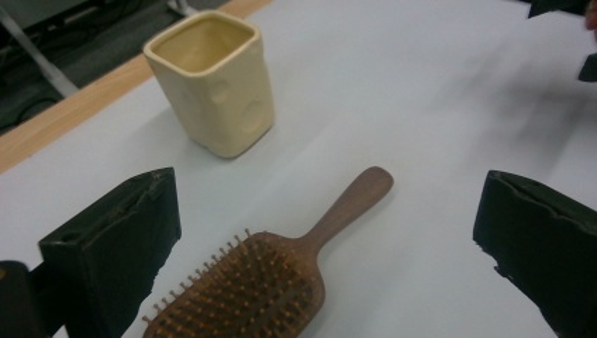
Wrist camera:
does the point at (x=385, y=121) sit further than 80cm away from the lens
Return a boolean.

false

